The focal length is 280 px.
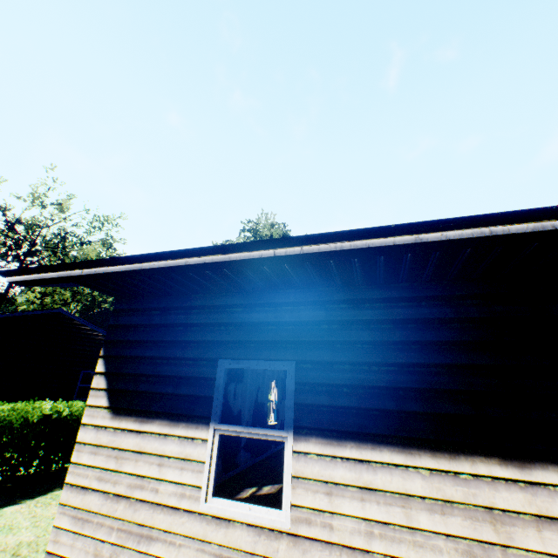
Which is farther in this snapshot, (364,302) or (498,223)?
(364,302)

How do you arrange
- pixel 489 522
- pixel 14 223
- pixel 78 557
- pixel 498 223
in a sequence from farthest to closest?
1. pixel 14 223
2. pixel 78 557
3. pixel 489 522
4. pixel 498 223

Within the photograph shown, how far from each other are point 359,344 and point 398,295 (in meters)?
0.73

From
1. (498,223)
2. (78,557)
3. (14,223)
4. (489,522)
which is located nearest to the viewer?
(498,223)

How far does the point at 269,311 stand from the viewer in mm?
3680

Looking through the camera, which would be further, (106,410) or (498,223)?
(106,410)

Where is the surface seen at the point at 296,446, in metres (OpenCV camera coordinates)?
(0.18, 1.81, 3.01)

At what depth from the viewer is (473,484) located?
8.08ft

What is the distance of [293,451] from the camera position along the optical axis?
9.86 feet

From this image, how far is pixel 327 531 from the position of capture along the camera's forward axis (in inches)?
105

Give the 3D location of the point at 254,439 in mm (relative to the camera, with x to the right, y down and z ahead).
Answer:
(-789, 5108, 8859)

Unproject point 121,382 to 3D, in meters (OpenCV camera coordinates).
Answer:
(-2.26, 1.48, 4.01)

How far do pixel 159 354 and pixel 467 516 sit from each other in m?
3.82

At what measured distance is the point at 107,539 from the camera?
10.8 feet

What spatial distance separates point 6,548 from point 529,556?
8672 mm

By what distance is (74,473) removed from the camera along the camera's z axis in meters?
3.72

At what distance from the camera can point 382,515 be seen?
8.47 ft

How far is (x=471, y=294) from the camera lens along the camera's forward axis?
3.01 meters

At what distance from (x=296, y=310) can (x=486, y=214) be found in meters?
2.20

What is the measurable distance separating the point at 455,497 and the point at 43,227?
3858 cm

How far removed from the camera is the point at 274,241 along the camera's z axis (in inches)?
97.3

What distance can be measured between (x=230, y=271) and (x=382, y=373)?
203 cm

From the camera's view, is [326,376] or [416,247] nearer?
[416,247]
